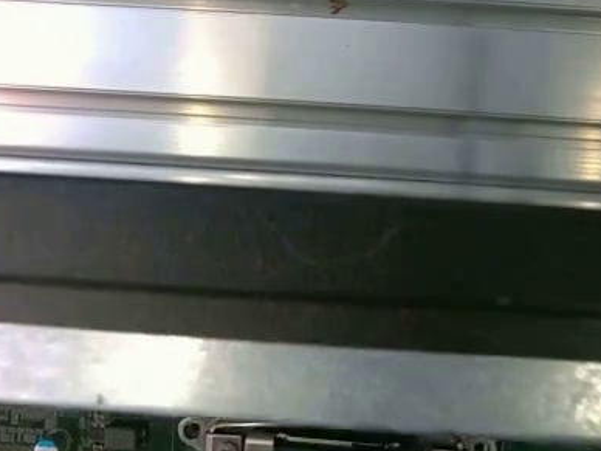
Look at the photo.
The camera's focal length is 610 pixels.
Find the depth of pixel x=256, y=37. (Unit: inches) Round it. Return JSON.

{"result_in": 9}

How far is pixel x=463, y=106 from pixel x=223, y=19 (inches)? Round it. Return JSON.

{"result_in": 4}

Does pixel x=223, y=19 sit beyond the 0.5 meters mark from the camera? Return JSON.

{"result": false}

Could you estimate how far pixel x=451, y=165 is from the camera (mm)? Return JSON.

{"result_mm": 224}

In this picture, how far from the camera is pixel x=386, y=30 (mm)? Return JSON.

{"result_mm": 223}

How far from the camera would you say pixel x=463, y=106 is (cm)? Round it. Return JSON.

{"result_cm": 22}

